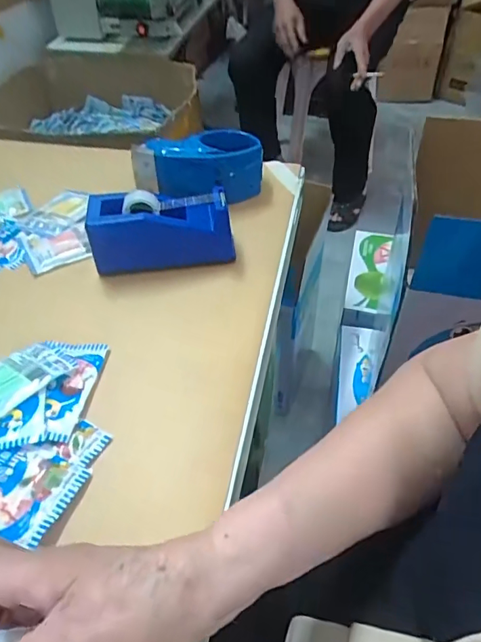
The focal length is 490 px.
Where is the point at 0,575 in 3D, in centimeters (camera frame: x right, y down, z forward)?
(-11.9, 12.6, 24.2)

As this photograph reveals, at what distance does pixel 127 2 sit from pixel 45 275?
1095mm

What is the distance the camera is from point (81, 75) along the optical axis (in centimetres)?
148.6

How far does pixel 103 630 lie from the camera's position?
0.22 meters

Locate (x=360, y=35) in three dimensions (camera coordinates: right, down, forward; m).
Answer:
(0.293, -0.699, 1.193)

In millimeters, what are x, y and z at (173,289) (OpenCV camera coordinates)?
(-71, -33, 516)

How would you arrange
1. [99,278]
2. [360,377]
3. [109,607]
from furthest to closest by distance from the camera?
[360,377] → [99,278] → [109,607]

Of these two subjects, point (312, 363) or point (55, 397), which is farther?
point (312, 363)

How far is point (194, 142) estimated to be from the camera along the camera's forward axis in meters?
0.59

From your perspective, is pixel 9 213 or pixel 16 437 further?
pixel 9 213

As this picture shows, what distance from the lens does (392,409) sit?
0.33 m

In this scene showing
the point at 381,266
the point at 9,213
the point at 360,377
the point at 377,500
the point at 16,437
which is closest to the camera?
the point at 377,500

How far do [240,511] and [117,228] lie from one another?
0.32m

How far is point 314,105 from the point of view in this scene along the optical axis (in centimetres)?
199.8

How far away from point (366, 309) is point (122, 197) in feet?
2.28

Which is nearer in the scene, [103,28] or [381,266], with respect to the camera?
[381,266]

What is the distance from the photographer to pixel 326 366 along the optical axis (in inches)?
49.62

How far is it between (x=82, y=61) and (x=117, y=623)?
1582 mm

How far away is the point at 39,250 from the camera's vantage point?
551mm

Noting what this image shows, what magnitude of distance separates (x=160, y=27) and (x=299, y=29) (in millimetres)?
388

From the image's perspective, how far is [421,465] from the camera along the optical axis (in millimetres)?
317

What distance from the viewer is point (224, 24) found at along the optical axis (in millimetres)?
2069

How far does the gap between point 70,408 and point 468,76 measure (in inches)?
87.14
